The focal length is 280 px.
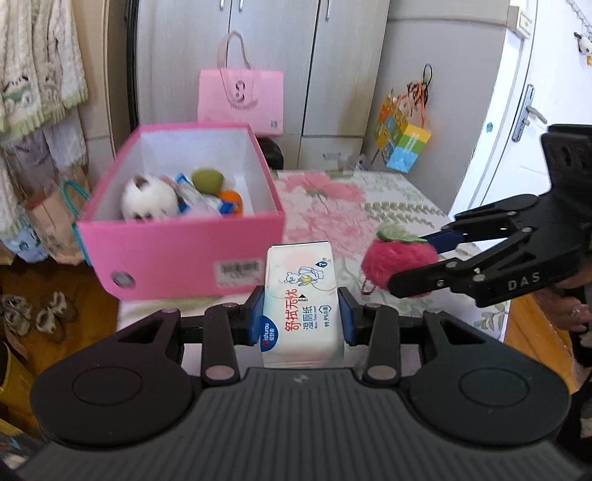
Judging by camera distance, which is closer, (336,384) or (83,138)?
(336,384)

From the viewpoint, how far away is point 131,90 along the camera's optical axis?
0.82m

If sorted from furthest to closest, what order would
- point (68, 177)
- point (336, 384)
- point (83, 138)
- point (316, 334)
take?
point (83, 138) → point (68, 177) → point (316, 334) → point (336, 384)

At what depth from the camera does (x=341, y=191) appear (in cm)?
53.7

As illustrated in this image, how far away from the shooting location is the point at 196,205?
1.112 feet

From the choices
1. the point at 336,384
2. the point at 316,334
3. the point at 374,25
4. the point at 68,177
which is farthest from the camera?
the point at 374,25

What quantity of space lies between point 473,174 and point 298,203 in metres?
0.66

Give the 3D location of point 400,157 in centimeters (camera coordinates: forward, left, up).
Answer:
(95.4, -37.6, 26.1)

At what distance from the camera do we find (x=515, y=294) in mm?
120

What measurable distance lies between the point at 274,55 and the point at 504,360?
1152 mm

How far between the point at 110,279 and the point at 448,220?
0.58 meters

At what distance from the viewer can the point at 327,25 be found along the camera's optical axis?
917 mm

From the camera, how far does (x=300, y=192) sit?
51.1 centimetres

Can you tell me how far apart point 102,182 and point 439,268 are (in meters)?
0.34

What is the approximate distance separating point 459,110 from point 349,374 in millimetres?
964

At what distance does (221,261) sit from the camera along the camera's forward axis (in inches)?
10.32

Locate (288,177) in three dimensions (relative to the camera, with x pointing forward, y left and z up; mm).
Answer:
(551, 21, 103)

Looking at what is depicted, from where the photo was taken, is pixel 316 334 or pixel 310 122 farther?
pixel 310 122

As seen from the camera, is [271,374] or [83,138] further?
[83,138]

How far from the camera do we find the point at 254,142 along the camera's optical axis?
1.315 ft

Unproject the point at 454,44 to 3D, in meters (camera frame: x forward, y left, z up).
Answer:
(0.689, -0.545, 0.643)

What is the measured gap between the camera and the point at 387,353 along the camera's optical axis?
0.07 metres

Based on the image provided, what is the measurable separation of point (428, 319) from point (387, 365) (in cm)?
3.2
